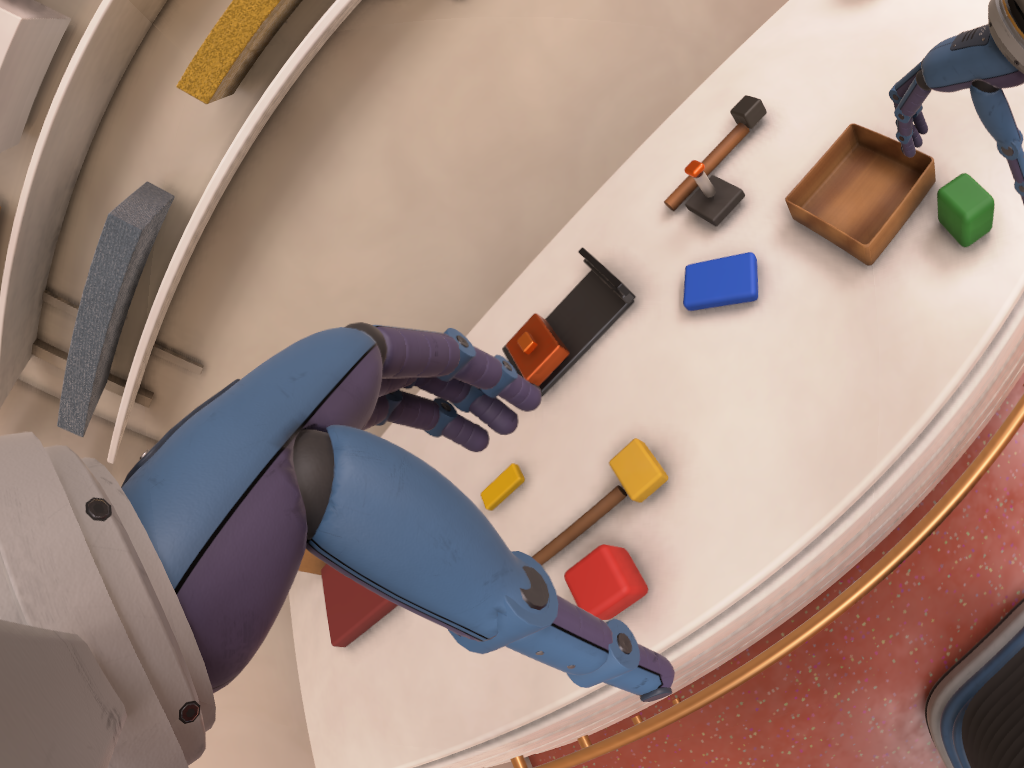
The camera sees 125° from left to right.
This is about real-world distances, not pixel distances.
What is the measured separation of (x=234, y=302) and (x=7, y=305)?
0.60m

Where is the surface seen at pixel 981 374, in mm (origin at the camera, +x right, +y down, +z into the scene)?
(457, -9, 291)

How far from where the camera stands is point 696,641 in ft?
1.35

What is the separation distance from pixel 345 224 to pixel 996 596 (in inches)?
71.07

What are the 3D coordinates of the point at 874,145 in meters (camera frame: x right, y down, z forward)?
(0.422, -0.278, 0.379)

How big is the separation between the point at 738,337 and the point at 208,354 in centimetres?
124.6

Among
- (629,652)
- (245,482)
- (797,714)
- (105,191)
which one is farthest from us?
(797,714)

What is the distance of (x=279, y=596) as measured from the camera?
6.6 centimetres

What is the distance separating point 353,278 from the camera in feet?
3.70

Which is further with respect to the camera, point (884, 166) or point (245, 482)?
point (884, 166)

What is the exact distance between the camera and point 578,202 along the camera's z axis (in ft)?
3.95

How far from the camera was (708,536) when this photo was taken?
40.3 centimetres

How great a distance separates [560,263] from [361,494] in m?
0.67

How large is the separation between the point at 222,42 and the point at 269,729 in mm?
1421

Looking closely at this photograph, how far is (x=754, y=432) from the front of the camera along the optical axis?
410mm

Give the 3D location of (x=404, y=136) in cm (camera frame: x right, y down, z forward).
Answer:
(-24.5, -56.4, 94.5)

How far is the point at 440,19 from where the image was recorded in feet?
2.59

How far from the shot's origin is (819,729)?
0.75 metres

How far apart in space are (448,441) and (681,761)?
3.695 feet

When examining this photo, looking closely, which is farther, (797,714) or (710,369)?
(797,714)

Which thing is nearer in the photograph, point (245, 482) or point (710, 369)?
point (245, 482)

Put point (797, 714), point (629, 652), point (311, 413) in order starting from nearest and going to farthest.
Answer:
1. point (311, 413)
2. point (629, 652)
3. point (797, 714)

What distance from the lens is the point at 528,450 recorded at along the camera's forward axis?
0.61 m
